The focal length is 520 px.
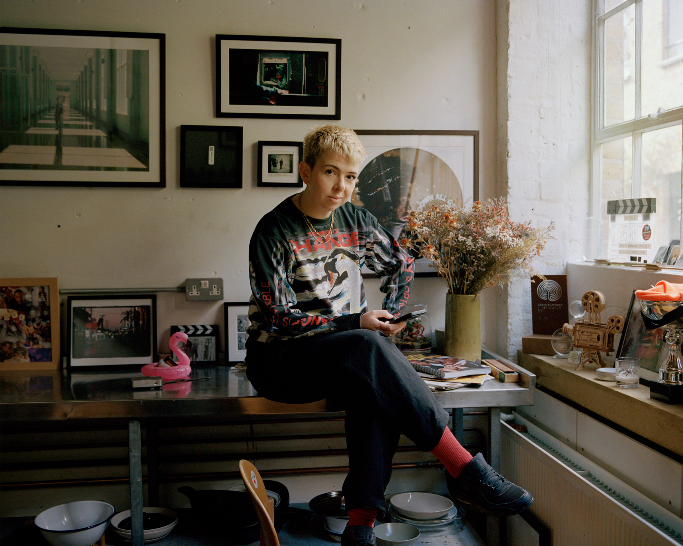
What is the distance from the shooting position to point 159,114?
244 cm

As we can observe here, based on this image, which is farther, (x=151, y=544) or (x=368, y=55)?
(x=368, y=55)

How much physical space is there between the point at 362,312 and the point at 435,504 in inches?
36.5

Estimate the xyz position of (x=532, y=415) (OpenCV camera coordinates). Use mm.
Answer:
(883, 660, 2393)

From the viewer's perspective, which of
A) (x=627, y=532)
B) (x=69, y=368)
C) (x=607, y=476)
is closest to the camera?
(x=627, y=532)

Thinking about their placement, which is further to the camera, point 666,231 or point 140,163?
point 140,163

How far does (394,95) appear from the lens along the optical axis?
2533 mm

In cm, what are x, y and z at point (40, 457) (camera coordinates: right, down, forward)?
(-139, 85, 239)

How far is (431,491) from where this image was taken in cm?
260

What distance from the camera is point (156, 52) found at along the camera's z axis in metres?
2.42

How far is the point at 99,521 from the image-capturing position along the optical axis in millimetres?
2070

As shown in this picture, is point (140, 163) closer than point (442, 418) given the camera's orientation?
No

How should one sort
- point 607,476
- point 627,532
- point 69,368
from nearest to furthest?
1. point 627,532
2. point 607,476
3. point 69,368

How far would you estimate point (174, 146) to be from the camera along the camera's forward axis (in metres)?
2.46

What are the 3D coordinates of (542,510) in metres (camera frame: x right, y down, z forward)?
(0.76, 0.90, 1.96)

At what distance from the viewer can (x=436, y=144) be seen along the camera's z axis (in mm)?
2555

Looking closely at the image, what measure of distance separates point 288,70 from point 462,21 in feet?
2.96

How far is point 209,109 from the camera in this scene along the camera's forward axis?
2.46 meters

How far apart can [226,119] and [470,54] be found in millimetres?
1246

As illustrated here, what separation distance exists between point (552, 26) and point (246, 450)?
99.2 inches

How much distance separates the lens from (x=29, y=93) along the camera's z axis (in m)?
2.38

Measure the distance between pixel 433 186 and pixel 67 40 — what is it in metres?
1.84

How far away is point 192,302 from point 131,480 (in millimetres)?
867
